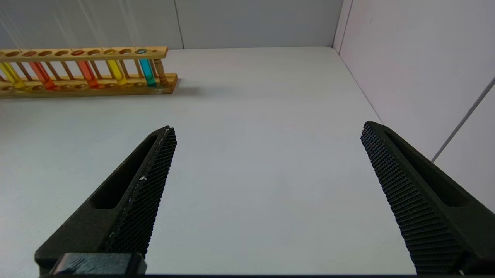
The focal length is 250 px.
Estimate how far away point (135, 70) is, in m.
0.592
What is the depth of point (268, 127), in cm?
44.2
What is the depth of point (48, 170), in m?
0.324
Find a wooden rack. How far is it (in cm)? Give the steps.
Location: (71, 85)
Edges: (87, 48), (88, 95)
Size in the image = √((88 - 87)² + (95 - 48)²) = 47 px
Physical size ≈ 9.2 cm
Distance from the camera = focal length · physical size / size in the image = 250 · 9.2 / 47 = 48.9 cm
